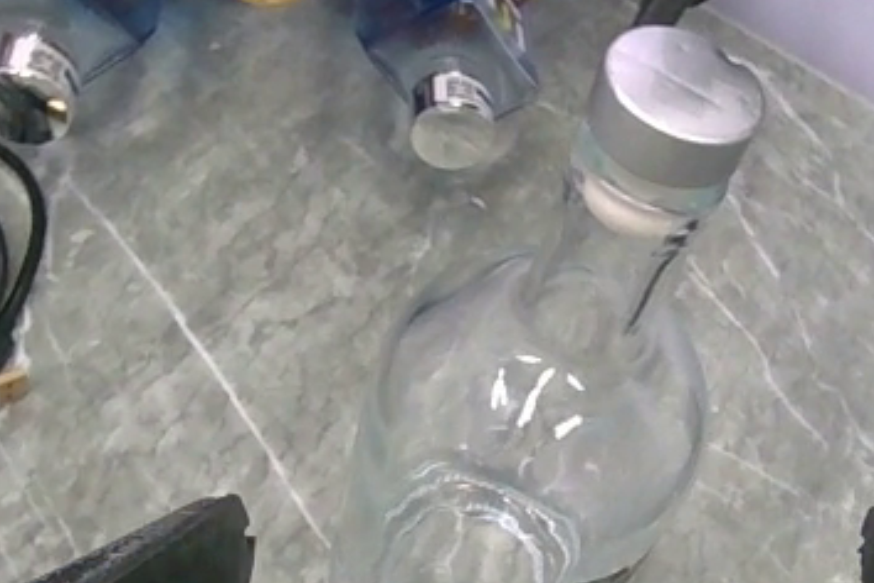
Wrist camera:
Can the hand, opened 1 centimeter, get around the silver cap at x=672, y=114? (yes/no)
no
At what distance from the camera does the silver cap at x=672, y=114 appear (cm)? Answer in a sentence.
The depth is 19.7 centimeters.
